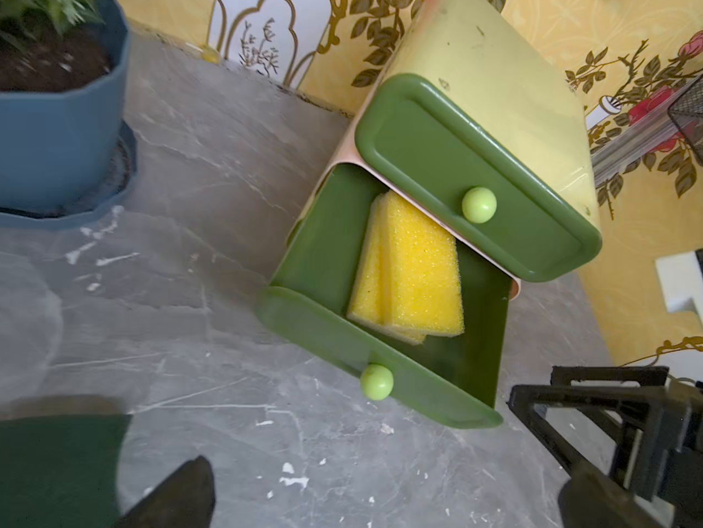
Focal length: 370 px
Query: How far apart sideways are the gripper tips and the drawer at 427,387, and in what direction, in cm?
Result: right 3.1
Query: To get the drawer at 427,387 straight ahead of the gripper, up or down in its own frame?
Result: down
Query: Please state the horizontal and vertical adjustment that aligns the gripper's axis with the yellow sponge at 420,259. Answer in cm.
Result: right 3.1 and down 3.3
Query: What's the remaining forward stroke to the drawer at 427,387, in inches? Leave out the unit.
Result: 5.0
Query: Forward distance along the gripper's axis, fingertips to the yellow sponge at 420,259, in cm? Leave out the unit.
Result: 20.1
